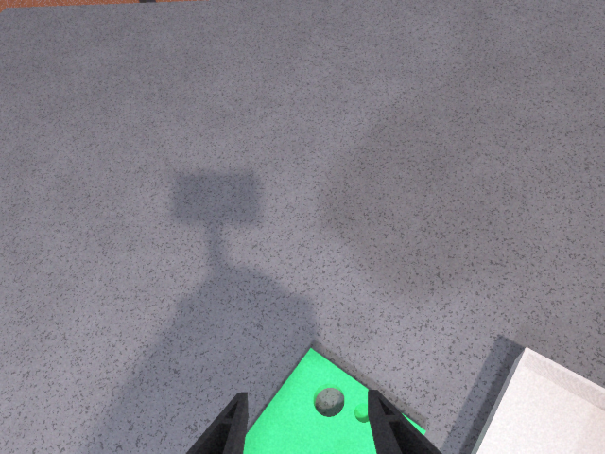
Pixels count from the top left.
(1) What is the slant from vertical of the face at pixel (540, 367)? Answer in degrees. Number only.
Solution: 0
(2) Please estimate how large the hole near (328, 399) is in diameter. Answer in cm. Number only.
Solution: 2.3
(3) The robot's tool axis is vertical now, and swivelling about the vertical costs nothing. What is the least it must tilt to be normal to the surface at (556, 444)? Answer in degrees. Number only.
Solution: 0
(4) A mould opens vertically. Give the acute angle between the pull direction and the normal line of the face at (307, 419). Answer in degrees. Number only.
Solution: 0
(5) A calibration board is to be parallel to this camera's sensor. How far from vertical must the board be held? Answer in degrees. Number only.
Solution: 55
